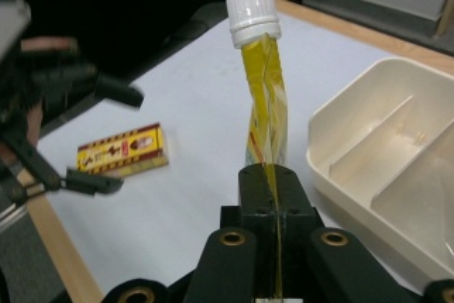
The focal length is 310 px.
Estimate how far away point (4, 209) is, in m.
1.293
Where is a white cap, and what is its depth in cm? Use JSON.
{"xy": [246, 19], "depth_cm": 10.7}
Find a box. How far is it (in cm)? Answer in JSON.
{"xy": [120, 155], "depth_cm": 40.0}
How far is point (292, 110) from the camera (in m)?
0.422
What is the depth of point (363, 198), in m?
0.326
